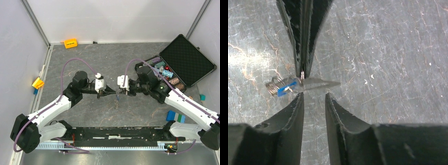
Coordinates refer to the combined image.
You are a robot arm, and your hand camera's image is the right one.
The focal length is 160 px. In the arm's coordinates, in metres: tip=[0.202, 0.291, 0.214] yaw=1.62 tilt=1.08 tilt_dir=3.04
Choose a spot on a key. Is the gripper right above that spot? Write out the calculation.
Key: at (321, 84)
Where the gripper would land: (290, 100)
Error right in the image ≈ 0.070 m
Error up in the image ≈ 0.038 m
Image right, in the arm's axes = (cos(yaw), sin(yaw)) = (cos(1.62), sin(1.62)) = (-0.049, 0.999)
Image up, in the arm's axes = (-sin(yaw), cos(yaw)) = (-0.999, -0.049)
Move = error right × image right + error up × image up = 0.070 × (-0.049, 0.999) + 0.038 × (-0.999, -0.049) = (-0.041, 0.068) m
Target = tip + move = (0.202, 0.291) + (-0.041, 0.068) = (0.161, 0.359) m
Length of the move = √((-0.041)² + 0.068²) = 0.079 m
Lined up (within 0.02 m)? 0.079 ≥ 0.02, so no
